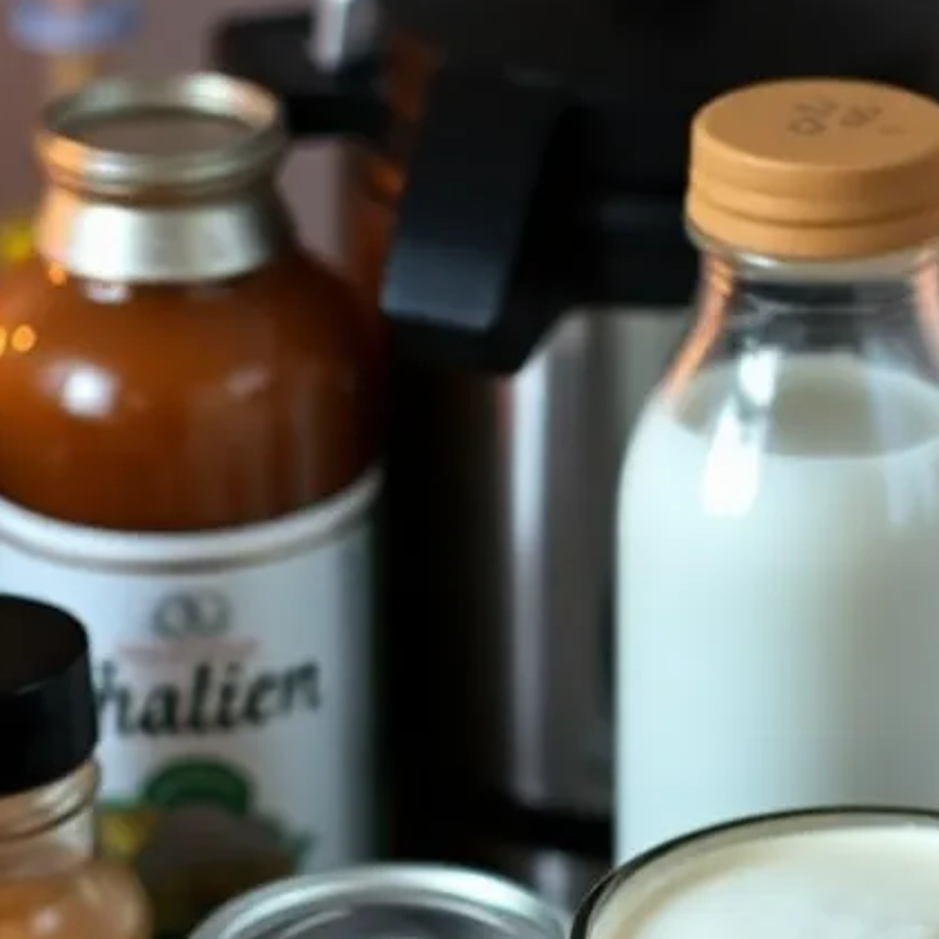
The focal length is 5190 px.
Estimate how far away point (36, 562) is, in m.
0.978
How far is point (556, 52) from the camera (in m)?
0.985
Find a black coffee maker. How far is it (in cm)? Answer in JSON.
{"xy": [571, 283], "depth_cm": 98.2}
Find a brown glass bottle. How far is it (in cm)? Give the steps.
Pixel: (192, 485)
Edges: (129, 81), (245, 886)
Size in pixels = sqrt((245 - 129)**2 + (886 - 81)**2) = 813 px
Actual size ~ 15.3 cm
Distance from the camera = focal length * actual size / size in pixels = 5190 * 15.3 / 813 = 97.7 cm
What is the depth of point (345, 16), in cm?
104.8
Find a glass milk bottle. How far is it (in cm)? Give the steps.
Pixel: (813, 485)
Edges: (793, 804), (835, 81)
Size in pixels = sqrt((835 - 793)**2 + (804 - 81)**2) = 724 px
Actual size ~ 13.0 cm
Distance from the camera = focal length * actual size / size in pixels = 5190 * 13.0 / 724 = 93.2 cm
